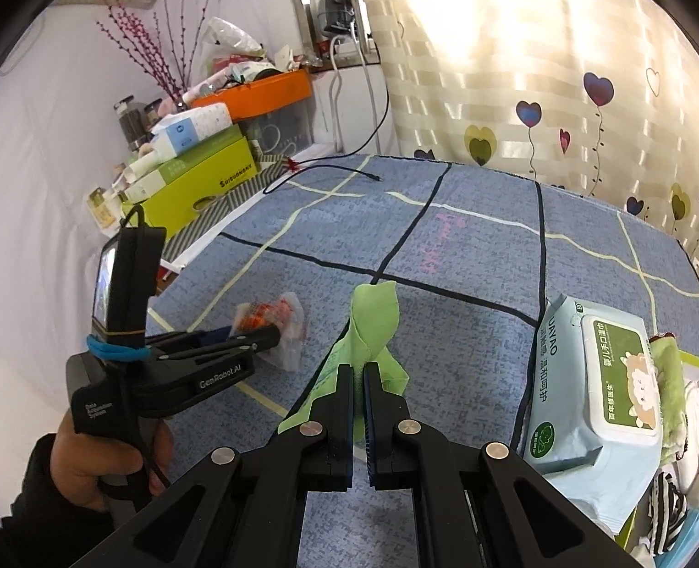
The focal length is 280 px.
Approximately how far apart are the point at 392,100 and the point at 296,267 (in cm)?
36.2

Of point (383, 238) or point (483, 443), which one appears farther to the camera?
point (383, 238)

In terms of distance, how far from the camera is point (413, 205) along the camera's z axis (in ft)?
1.219

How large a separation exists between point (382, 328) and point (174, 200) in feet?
1.548

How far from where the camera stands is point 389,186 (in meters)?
0.416

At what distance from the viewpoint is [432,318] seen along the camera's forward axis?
0.239 meters

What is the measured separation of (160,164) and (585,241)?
70.2cm

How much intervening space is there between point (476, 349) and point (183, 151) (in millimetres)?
526

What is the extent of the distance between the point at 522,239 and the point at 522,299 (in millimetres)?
103

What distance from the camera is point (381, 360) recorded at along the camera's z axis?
132 millimetres

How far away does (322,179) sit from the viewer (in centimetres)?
47.6

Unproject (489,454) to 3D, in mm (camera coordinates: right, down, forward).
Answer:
(37, 45, 58)

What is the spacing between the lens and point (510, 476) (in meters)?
0.049

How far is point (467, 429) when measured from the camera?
0.166m

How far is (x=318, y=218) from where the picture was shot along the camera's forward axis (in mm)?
381

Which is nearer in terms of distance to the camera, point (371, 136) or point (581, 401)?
point (581, 401)

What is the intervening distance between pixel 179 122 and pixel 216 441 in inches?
19.28

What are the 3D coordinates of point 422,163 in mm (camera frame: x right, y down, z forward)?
(130, -216, 461)

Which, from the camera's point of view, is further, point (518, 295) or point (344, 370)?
point (518, 295)

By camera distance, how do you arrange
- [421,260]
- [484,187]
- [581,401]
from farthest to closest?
[484,187], [421,260], [581,401]

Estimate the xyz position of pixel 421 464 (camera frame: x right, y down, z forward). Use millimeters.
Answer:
(18, 45, 58)

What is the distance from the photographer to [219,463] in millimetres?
56

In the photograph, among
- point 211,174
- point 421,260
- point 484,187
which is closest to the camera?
point 421,260
